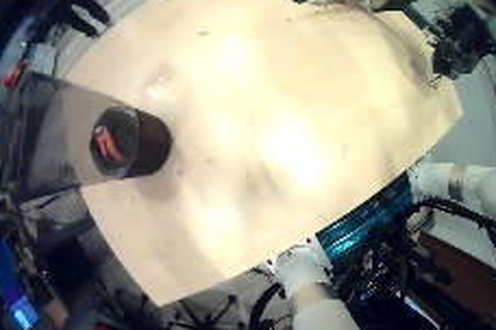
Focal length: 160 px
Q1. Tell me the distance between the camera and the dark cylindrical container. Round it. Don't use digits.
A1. Nineteen centimetres.

